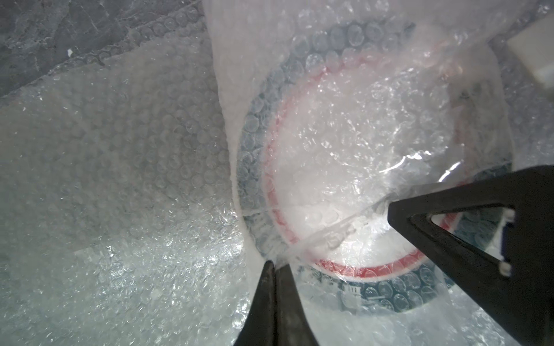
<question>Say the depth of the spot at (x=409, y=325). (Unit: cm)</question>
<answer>14.3</answer>
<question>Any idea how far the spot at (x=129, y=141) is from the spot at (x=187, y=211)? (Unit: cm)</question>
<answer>7.3</answer>
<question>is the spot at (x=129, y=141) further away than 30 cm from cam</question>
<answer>no</answer>
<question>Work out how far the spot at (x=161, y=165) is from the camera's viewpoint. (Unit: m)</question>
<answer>0.160</answer>
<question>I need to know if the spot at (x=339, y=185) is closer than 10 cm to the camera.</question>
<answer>no</answer>
